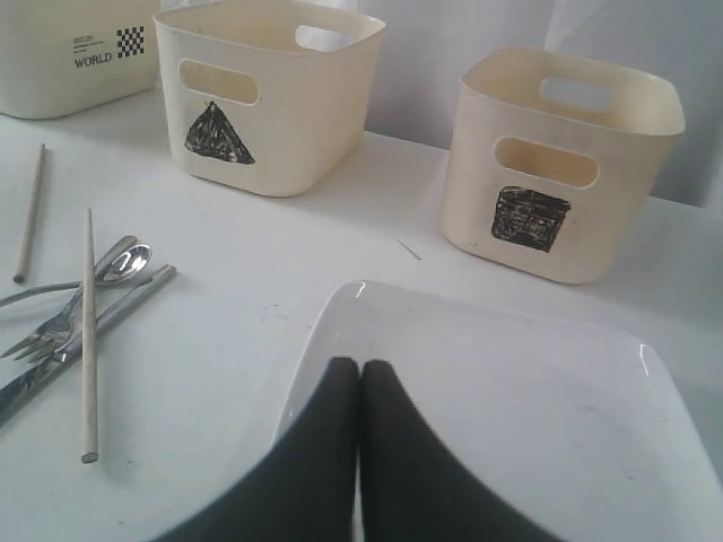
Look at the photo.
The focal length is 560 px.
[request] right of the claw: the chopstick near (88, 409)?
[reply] Nope.
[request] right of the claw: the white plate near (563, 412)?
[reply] Yep.
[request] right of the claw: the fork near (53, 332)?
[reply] Nope.
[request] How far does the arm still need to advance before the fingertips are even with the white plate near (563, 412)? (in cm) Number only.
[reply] 19.6
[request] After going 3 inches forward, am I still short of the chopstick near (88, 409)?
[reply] Yep.
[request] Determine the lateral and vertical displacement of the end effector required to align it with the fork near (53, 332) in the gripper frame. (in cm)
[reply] 19.4 left / 10.7 down
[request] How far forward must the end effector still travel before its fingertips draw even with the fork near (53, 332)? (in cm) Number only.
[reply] 22.0
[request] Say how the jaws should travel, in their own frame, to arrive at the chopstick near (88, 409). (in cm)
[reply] 15.0 left / 12.4 down / 16.3 forward
